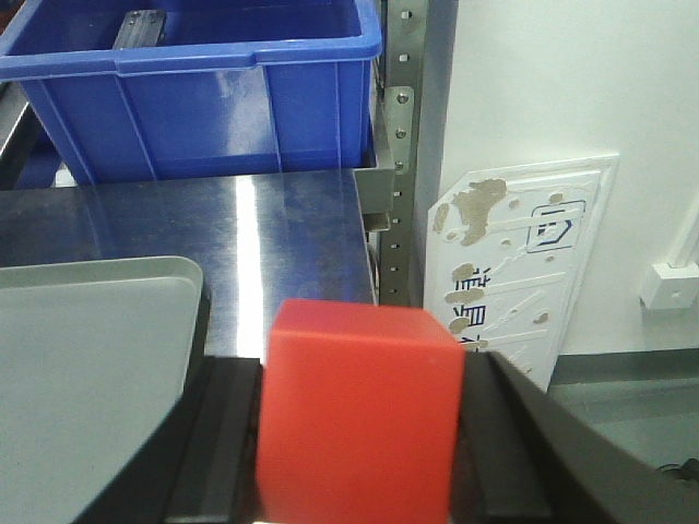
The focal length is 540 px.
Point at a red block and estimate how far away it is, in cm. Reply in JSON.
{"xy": [363, 382], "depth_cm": 8.9}
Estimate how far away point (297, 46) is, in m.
0.48
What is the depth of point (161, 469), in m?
0.08
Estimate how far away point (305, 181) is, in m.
0.56
